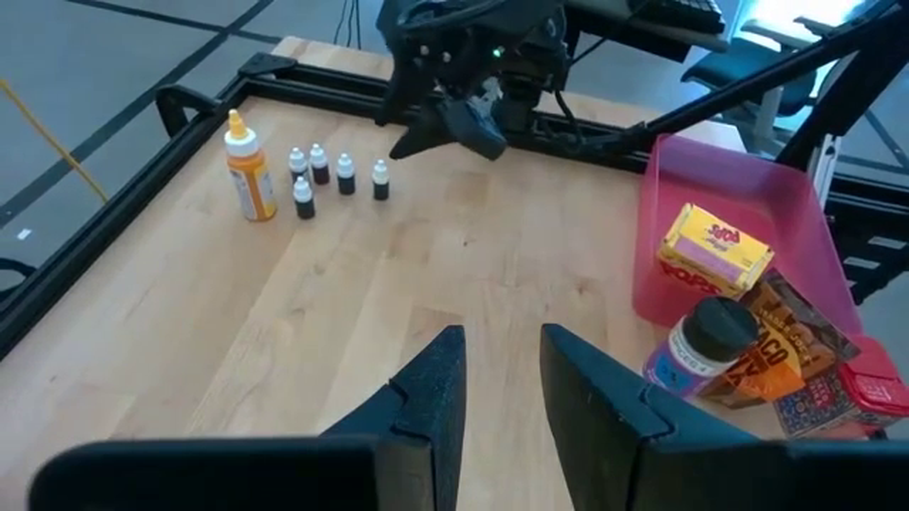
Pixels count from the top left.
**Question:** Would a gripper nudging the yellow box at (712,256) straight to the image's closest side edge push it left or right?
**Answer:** Right

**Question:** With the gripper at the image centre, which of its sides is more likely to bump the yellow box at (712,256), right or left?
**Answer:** Right

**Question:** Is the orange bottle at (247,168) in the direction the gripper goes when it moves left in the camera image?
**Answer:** Yes

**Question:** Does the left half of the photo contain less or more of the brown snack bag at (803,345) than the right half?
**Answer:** Less

